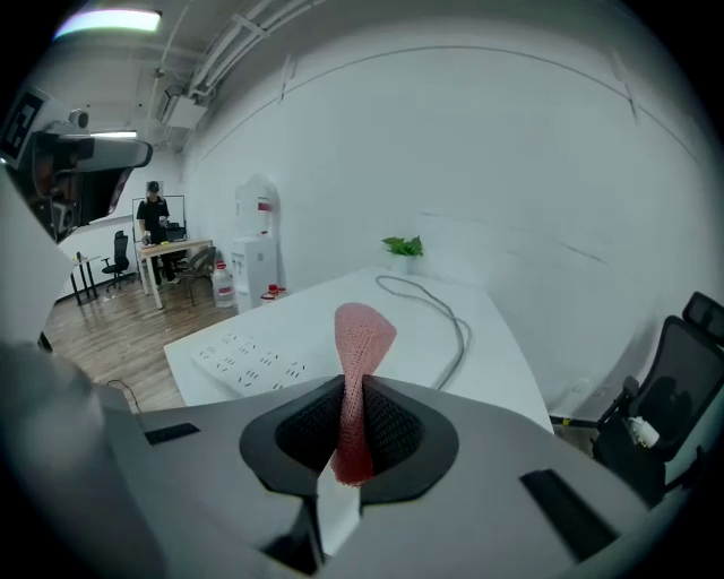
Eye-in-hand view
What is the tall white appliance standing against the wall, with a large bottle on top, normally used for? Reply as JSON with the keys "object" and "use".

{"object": "water dispenser", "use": "dispensing drinking water"}

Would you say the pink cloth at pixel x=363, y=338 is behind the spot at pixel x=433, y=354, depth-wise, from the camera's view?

Nope.

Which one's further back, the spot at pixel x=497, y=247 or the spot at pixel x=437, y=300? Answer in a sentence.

The spot at pixel x=497, y=247 is more distant.

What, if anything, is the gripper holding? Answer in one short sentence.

The gripper is holding a piece of reddish-pink fabric between its jaws.

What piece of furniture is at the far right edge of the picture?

A black office chair

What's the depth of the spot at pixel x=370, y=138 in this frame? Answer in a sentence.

The depth is 754 mm.

